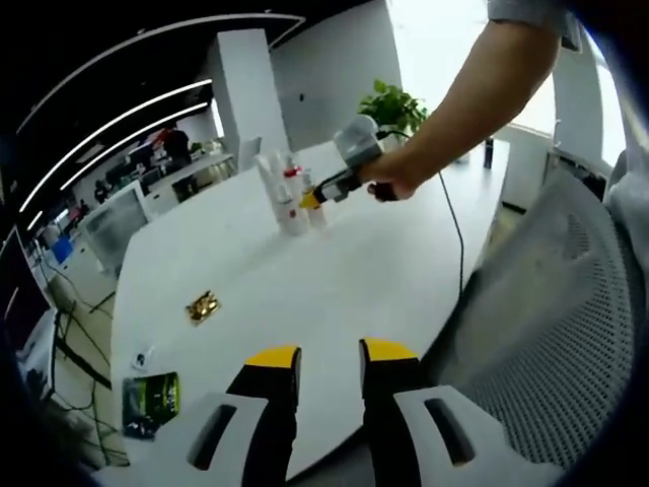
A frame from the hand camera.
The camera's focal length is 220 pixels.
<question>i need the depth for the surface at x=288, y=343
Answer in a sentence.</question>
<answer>That's 25.6 cm.</answer>
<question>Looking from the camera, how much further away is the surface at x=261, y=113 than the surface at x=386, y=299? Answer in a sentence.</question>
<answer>I'd say 213.2 cm.</answer>
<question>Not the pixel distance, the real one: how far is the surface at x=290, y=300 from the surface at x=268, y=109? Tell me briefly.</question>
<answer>298.0 cm</answer>
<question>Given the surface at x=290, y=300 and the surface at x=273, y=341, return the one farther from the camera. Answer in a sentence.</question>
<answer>The surface at x=290, y=300, it's more distant.</answer>
